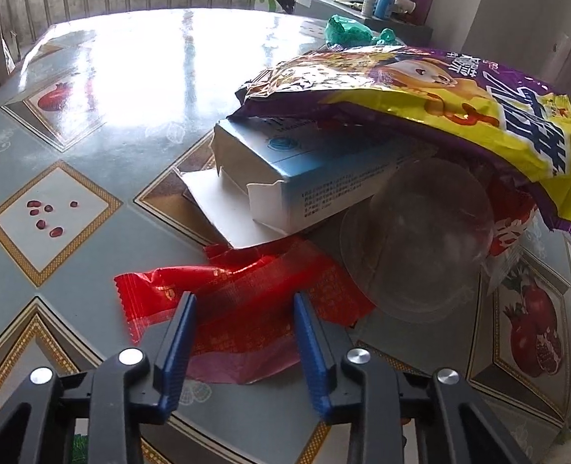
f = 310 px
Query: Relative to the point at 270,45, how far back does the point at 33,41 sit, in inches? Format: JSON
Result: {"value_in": 38.5}
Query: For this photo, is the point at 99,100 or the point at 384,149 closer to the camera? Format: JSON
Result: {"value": "point at 384,149"}
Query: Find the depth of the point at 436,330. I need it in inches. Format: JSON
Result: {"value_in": 5.7}
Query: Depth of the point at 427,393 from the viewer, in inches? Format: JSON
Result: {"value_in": 2.7}
